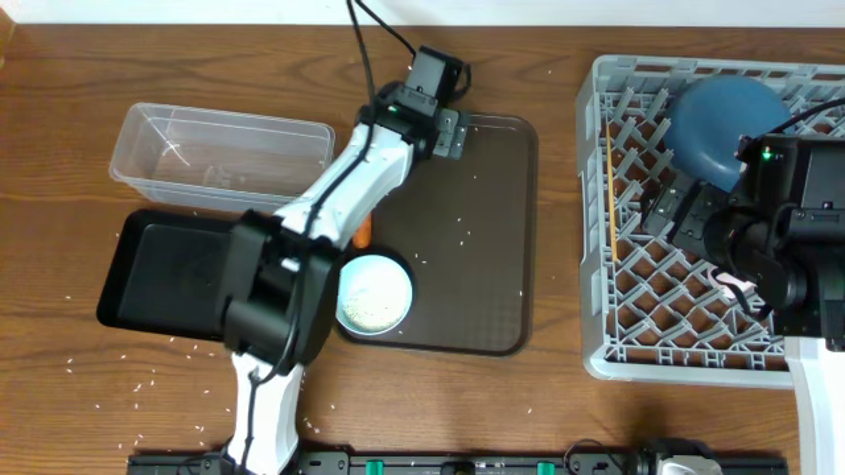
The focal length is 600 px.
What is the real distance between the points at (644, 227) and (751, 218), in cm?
10.2
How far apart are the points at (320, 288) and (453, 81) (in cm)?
33.4
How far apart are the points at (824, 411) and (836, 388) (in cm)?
2.0
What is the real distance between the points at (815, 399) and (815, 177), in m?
0.157
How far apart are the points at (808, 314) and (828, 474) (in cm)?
10.5
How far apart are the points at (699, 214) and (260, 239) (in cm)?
40.1
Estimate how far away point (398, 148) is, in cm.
61.0
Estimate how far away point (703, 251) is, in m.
0.576
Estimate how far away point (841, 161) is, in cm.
43.4
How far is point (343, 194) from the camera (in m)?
0.551
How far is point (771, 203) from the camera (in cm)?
46.8
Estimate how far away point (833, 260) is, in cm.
40.2
